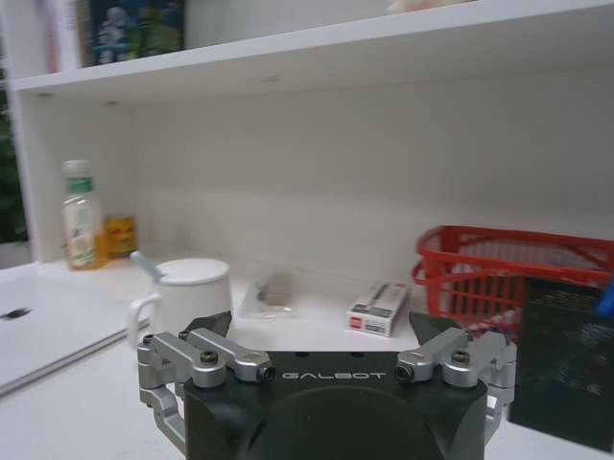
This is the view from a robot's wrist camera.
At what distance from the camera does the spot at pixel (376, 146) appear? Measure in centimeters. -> 61.7 cm
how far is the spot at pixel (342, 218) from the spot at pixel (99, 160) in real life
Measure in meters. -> 0.560 m
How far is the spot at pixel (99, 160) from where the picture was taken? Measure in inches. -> 32.5 in
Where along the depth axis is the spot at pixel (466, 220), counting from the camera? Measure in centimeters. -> 57.3 cm
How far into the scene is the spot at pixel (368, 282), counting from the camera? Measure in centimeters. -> 66.3 cm
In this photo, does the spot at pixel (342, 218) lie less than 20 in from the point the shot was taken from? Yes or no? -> no
